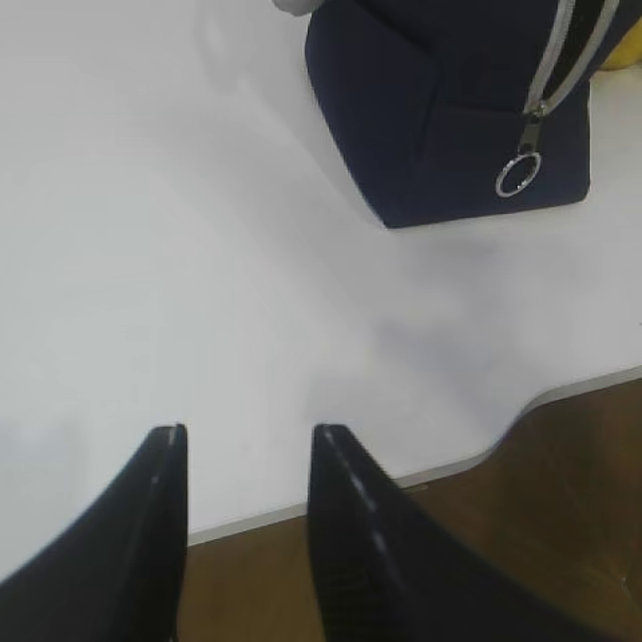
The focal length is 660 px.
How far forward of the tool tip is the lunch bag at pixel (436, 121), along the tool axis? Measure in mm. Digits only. 291
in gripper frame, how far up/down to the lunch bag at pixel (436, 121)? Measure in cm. up: 3
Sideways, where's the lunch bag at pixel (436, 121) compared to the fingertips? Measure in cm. right: 11
